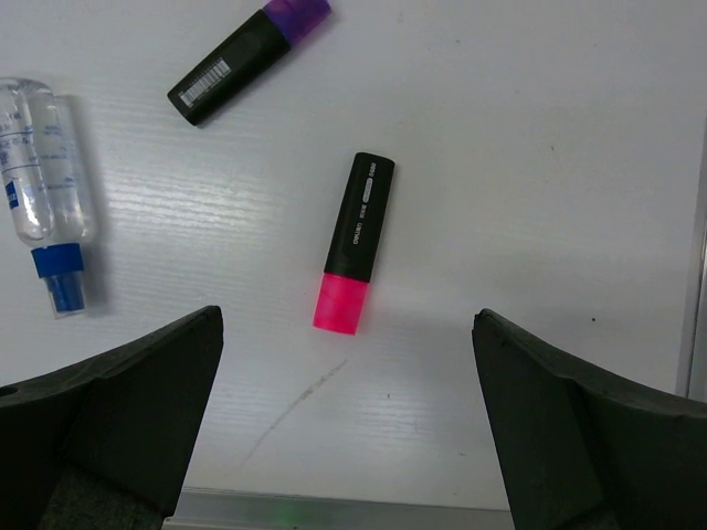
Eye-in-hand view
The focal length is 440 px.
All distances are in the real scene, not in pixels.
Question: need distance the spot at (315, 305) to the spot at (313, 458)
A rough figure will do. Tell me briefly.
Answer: Looks like 10 cm.

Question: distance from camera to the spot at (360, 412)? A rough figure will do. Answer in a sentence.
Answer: It's about 27 cm away.

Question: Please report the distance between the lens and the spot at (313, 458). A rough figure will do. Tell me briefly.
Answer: Close to 27 cm.

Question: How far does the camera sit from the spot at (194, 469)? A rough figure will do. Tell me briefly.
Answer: Depth: 26 cm.

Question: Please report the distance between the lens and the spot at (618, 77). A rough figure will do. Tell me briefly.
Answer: Somewhere near 26 cm.

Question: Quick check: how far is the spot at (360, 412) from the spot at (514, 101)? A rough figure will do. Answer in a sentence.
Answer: It's about 21 cm.

